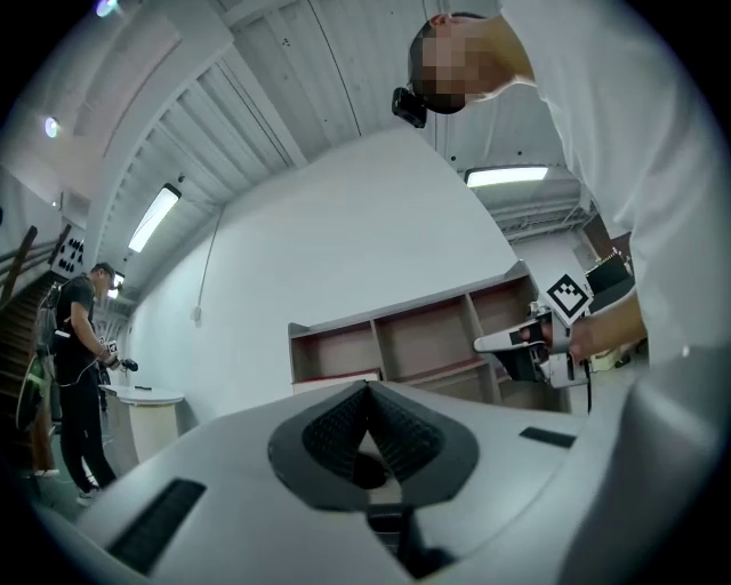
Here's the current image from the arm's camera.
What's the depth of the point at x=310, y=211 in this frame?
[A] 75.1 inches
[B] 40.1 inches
[B]
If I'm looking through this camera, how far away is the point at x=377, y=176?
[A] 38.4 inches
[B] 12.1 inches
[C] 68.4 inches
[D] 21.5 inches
[A]
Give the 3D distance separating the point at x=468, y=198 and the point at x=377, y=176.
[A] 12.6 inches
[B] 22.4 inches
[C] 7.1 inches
[B]
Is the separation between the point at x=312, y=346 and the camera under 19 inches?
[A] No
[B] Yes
[A]
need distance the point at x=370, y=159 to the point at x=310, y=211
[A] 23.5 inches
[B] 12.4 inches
[A]
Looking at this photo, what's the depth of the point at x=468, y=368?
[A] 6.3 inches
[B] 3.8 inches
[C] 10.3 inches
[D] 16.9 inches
[D]
